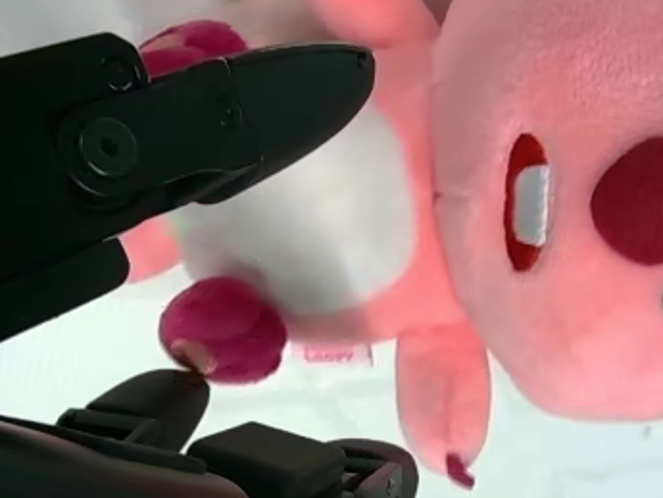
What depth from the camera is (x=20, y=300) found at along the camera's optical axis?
8.3 cm

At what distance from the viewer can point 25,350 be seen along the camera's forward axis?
36.9cm

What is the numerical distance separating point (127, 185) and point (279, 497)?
48 millimetres

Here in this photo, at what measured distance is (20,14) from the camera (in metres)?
0.241

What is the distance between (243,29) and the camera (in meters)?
0.238

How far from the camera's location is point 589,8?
0.151 m

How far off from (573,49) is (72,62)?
0.102 metres

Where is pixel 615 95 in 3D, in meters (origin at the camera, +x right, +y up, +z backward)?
(0.053, 0.028, -0.150)

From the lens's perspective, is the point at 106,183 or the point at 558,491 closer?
the point at 106,183

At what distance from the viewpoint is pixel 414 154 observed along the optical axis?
176 millimetres

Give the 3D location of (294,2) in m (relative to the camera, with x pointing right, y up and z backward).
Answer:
(-0.011, 0.072, -0.231)

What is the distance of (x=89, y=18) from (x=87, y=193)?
6.97 inches

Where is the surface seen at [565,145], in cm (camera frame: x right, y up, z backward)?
(4.5, 2.0, -15.5)

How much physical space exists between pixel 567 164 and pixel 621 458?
273 millimetres

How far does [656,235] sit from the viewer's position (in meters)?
0.152

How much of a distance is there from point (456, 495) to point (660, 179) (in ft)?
1.029

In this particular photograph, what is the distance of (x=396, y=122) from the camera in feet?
0.575

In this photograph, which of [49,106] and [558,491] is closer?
[49,106]

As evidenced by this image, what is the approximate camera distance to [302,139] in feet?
0.340
